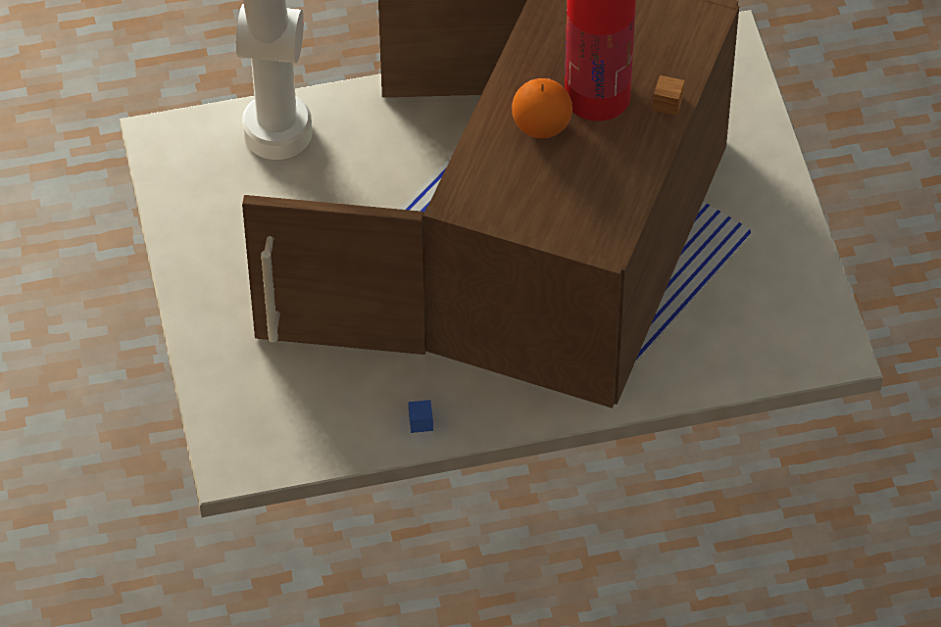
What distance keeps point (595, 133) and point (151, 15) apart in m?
1.693

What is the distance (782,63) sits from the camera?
5323mm

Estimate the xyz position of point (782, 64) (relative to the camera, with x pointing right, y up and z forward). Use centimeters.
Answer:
(49.0, 39.1, 532.2)

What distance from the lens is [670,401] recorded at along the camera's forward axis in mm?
3949

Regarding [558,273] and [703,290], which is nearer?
[558,273]

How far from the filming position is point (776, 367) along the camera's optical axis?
3.976 meters

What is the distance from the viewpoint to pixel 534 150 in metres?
3.831

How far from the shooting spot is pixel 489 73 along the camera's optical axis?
418.2cm

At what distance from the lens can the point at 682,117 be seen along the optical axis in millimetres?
3859

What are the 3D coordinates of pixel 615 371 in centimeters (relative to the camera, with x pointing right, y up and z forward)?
(16.6, -6.7, 388.7)

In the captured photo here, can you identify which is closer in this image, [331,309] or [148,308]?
[331,309]

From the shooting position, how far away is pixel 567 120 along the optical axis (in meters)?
3.812

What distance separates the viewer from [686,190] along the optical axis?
13.049 feet

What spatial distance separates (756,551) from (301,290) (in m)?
1.133

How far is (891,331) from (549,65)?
1.276 meters

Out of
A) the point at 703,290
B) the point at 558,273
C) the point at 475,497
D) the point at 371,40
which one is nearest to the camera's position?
the point at 558,273

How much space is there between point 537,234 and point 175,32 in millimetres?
1728
